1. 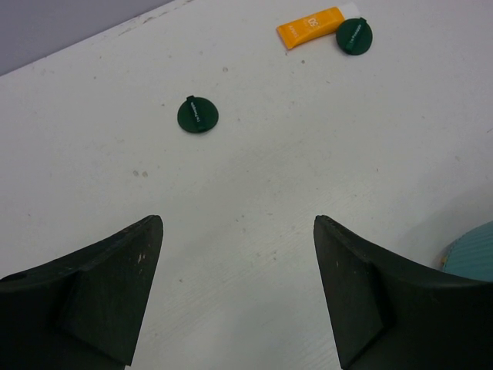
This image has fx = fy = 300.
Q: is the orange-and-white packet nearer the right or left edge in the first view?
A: right
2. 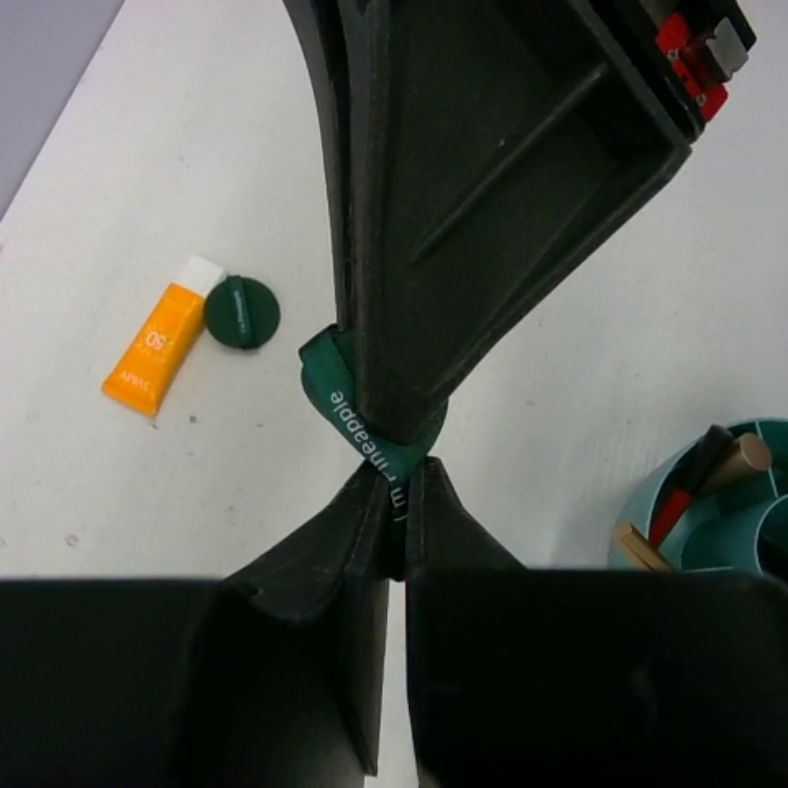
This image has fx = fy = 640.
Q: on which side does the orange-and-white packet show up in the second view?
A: left
